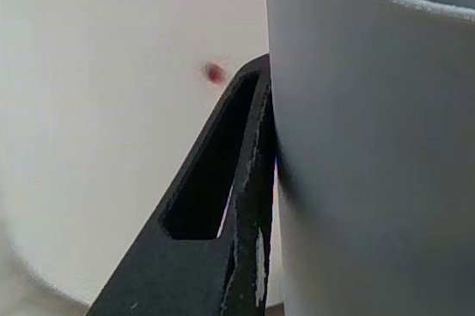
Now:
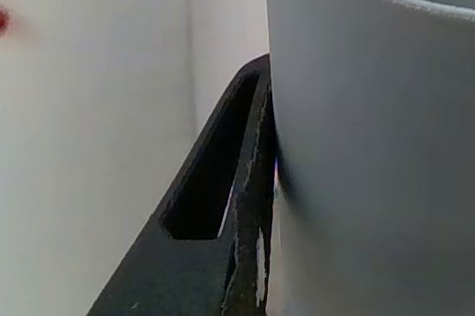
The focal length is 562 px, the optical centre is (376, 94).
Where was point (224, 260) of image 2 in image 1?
on the gripper
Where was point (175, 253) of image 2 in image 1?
on the gripper
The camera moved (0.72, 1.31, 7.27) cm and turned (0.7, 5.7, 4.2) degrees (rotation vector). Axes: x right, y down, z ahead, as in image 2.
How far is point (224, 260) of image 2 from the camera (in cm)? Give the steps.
In image 1: it moves with the camera, so can't triangulate
Depth by eye ≈ 7.7 cm
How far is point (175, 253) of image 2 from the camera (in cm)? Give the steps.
In image 1: it moves with the camera, so can't triangulate
Depth by eye ≈ 7.8 cm
